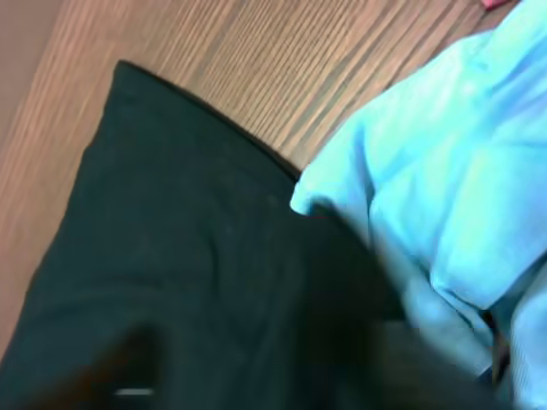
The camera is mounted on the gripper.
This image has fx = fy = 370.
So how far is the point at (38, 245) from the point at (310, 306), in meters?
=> They're about 0.268 meters apart.
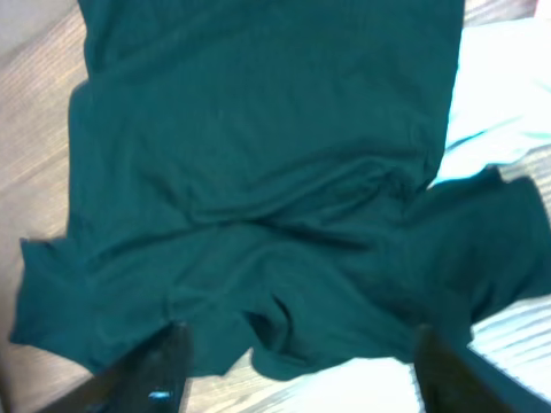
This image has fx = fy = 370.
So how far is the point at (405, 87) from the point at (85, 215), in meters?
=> They're about 0.425 meters apart.
